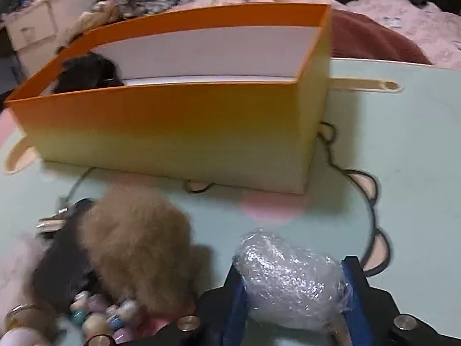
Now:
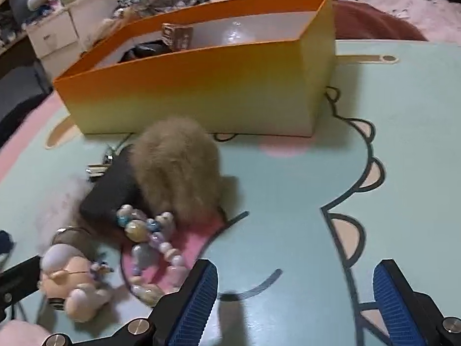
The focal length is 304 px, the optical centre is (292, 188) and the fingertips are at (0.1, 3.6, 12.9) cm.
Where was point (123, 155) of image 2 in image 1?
[78, 215]
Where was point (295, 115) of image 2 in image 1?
[285, 169]
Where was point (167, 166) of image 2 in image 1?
[124, 260]
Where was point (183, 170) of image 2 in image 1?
[143, 266]
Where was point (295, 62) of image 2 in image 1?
[288, 109]
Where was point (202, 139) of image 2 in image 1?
[166, 218]
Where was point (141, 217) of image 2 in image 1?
[100, 306]
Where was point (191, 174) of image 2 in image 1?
[153, 269]
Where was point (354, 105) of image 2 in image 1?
[354, 151]
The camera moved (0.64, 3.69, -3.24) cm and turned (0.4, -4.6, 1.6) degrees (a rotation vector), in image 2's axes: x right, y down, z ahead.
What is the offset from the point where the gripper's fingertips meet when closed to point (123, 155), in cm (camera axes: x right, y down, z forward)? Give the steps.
In image 1: (78, 215)
Lens distortion: too large to triangulate
Depth ≈ 16.0 cm
Right of the camera ≈ -10.0 cm
Down from the camera ≈ -2.0 cm
Offset = (right, down, depth) - fingertips = (-10.0, -2.0, 16.0) - (0.1, 3.6, 12.9) = (-10.1, -5.6, 3.1) cm
Would closing now pinch that exact spot? no
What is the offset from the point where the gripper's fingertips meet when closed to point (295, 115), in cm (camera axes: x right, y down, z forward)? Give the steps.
In image 1: (285, 169)
Lens distortion: small
With the camera's turn undone = (285, 169) rotated by (-0.4, 4.6, -1.6) degrees = (309, 171)
Parallax in y = 171 - 115 = 56 px
Pixels from centre = 171 - 188 = -17 px
Depth = (focal length × move down - pixels from centre × move ahead) / parallax = (304 × 3.69 - (-17) × (-3.24)) / 56 = (1121.76 - 55.08) / 56 = 1066.68 / 56 = 19.0 cm
Right of the camera ≈ 0.2 cm
Down from the camera ≈ -4.7 cm
Offset = (right, down, depth) - fingertips = (0.2, -4.7, 19.0) - (0.1, 3.6, 12.9) = (0.1, -8.3, 6.1) cm
Would closing now pinch that exact spot? no
